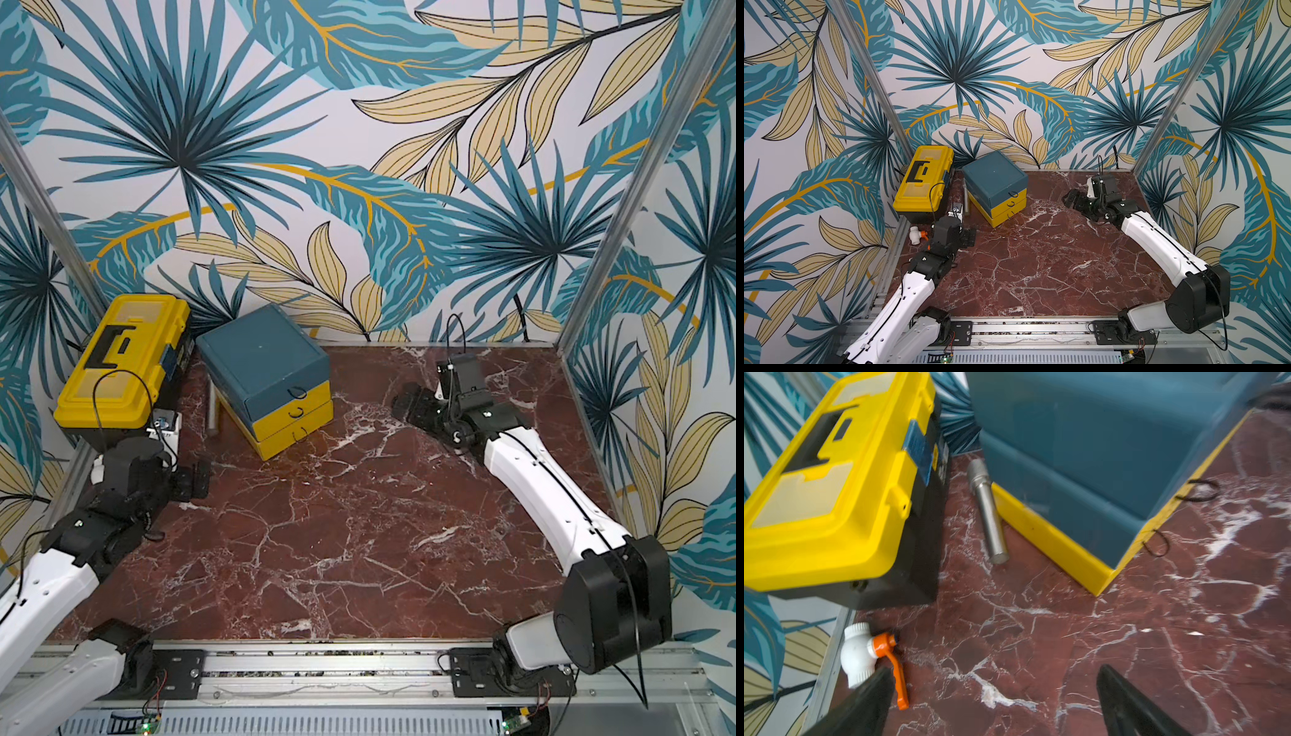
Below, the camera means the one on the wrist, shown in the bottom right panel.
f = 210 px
[request] In this picture, the yellow toolbox at column 831, row 494 is left of the gripper or right?
[reply] left
[request] Where is the grey metal cylinder at column 988, row 513 left-right relative to the gripper fingers, and how far, in cm? Just the number. Count right as positive.
[reply] -0.8
[request] How far past the fingertips, in the pointing direction, is the grey metal cylinder at column 988, row 513, in cm? Just the number.
[reply] 28.0
[request] If the end effector travels 8.8 centimeters straight along where it's pointed, does it stop short of the yellow toolbox at column 831, row 494? Write 1 for yes and 0 for no.
[reply] 1
